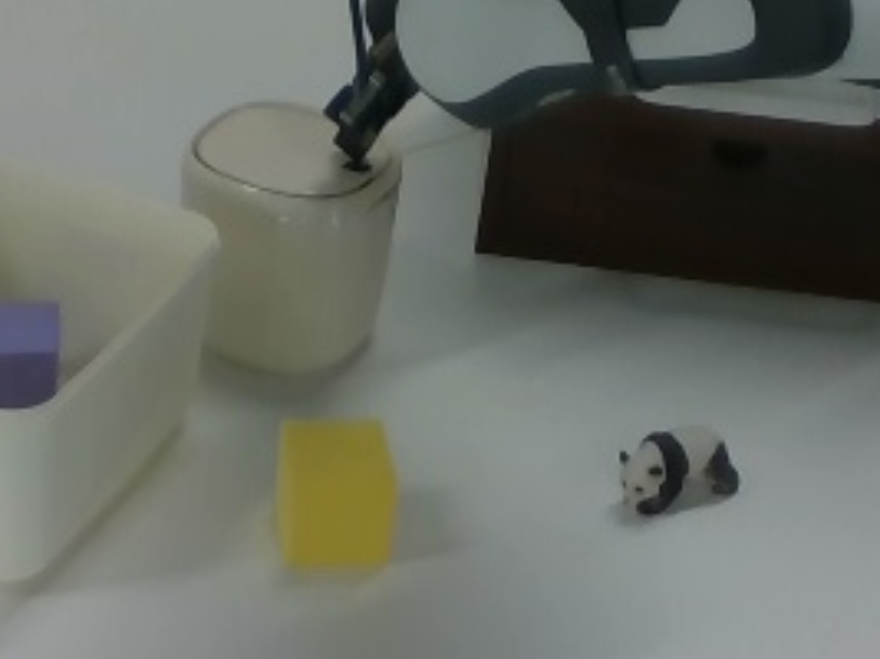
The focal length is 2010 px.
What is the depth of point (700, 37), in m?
0.855
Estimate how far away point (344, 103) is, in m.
1.174
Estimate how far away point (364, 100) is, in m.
1.172
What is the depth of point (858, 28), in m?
0.819
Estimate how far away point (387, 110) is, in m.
1.215
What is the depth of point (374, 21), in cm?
114.8
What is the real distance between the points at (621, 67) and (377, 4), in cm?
27.9
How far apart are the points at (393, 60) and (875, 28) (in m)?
0.385
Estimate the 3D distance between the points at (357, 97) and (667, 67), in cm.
32.6
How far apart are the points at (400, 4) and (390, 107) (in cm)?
24.2
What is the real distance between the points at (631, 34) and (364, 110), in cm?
32.6
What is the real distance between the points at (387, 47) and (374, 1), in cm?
2.7
